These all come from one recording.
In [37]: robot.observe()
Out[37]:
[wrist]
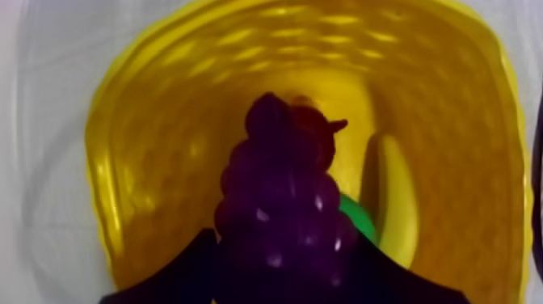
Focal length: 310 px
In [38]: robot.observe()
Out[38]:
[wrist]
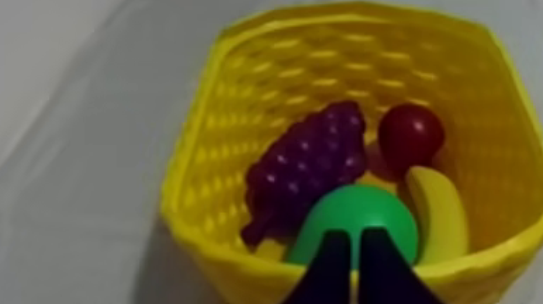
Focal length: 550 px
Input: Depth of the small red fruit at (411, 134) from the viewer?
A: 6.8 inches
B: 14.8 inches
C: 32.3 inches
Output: B
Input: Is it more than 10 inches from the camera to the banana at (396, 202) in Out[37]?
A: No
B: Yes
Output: A
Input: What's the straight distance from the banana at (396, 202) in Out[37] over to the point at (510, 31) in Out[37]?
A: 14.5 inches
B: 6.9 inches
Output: B
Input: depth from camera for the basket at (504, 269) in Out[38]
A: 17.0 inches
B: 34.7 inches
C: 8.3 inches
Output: C
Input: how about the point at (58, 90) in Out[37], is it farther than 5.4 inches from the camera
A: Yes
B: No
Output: A
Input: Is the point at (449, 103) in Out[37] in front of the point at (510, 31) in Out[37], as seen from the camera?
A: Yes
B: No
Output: A
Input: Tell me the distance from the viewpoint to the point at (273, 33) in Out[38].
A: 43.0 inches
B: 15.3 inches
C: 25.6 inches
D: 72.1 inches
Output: B
